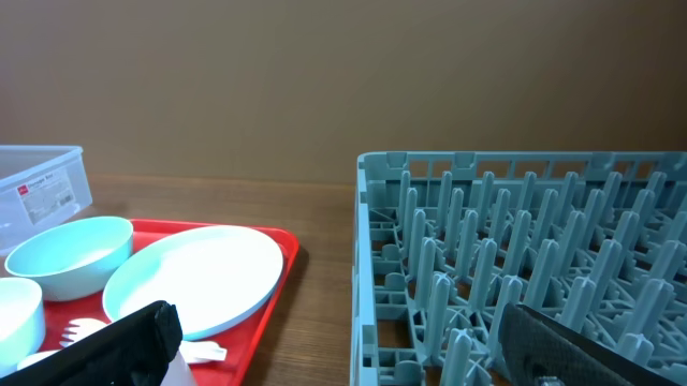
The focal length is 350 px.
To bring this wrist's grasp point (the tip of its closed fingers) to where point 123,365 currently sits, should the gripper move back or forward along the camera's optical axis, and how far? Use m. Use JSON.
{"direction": "back", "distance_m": 0.022}

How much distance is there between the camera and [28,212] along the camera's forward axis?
0.469 m

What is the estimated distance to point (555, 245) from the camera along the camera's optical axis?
0.958 ft

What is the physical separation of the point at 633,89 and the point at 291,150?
1.793ft

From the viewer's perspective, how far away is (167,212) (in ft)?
1.840

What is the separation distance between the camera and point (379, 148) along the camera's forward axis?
611 mm

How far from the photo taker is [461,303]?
13.43 inches

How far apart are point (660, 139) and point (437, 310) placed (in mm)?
535

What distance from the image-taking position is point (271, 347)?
1.046 feet

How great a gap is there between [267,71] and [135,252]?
13.55 inches

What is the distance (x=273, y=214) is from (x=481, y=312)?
1.095 ft

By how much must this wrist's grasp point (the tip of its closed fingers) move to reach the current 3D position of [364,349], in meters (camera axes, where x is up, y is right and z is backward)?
(-0.055, 0.014, -0.103)

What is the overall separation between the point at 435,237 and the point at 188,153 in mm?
492

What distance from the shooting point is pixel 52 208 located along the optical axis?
0.505 metres

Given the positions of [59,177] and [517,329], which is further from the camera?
[59,177]

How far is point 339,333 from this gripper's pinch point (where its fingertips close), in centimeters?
25.7

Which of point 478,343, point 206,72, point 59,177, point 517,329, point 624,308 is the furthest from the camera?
point 206,72

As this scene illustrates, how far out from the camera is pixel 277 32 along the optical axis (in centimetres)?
55.7

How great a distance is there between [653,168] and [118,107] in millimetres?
863

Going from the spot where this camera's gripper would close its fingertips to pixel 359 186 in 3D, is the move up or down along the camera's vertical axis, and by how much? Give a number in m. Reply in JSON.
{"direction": "up", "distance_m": 0.042}

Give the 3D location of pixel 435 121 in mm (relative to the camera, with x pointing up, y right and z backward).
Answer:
(117, 158, -578)

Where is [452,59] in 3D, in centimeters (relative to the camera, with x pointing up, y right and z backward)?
(20.5, 17.3, -53.4)

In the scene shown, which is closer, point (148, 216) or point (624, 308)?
point (624, 308)

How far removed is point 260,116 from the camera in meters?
0.619

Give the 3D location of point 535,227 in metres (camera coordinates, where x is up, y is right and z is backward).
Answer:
(-0.043, 0.233, -0.414)

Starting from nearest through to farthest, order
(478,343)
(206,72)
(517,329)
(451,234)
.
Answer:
(517,329)
(478,343)
(451,234)
(206,72)

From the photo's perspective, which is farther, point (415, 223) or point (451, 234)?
point (451, 234)
